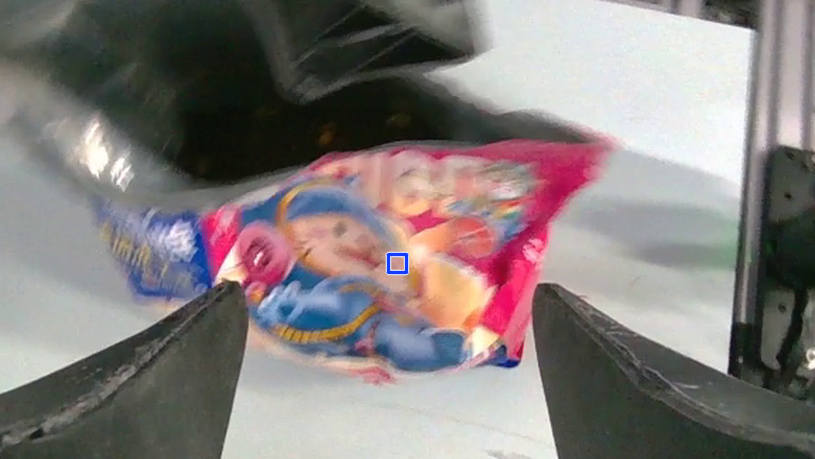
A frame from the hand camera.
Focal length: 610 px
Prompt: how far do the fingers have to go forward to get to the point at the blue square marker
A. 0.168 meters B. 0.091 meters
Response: B.

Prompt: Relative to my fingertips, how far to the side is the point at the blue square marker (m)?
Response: right: 0.005 meters

